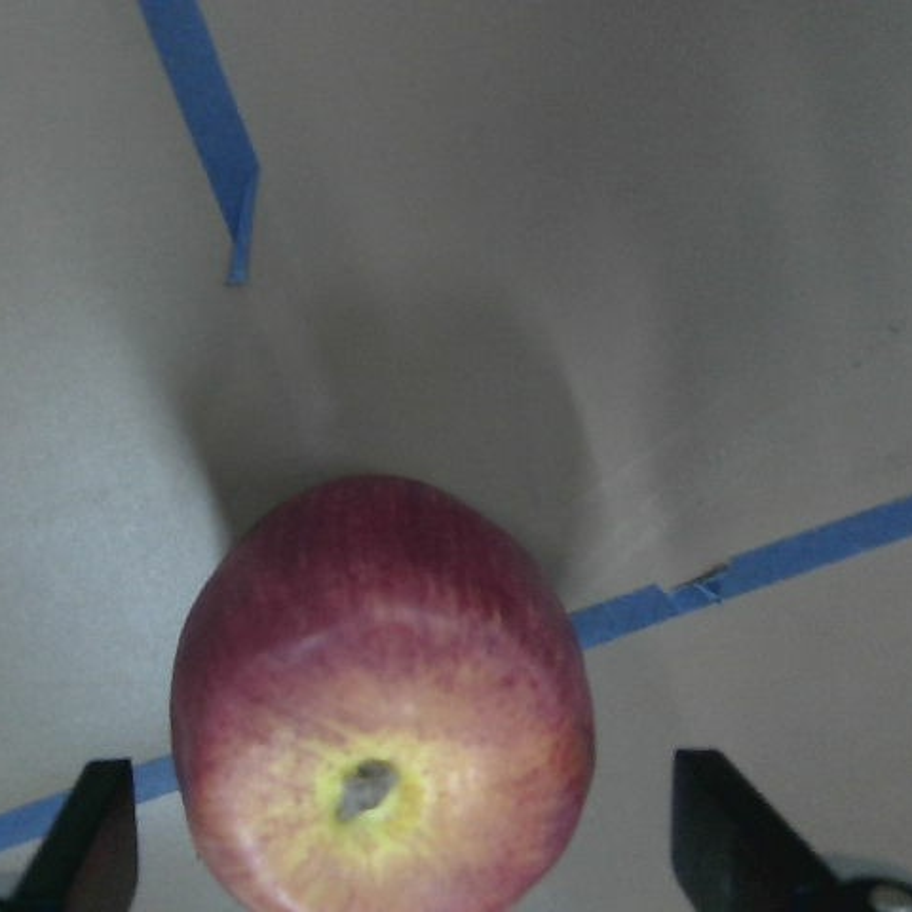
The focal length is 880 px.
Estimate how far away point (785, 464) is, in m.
0.185
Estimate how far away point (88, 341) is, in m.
0.174
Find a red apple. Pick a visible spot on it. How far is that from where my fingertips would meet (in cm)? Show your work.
Where the fingertips would meet: pixel (397, 774), depth ≈ 16.0 cm
Red apple: pixel (386, 722), depth ≈ 13.1 cm
Ahead = object depth − fingertip depth = 13.1 − 16.0 = -2.9 cm
Right of the fingertips ≈ -0.4 cm
Down from the fingertips ≈ -1.8 cm
Distance = √(ahead² + right² + down²) = √((-2.9)² + (-0.4)² + (-1.8)²) = 3.4 cm
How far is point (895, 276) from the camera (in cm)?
17.4
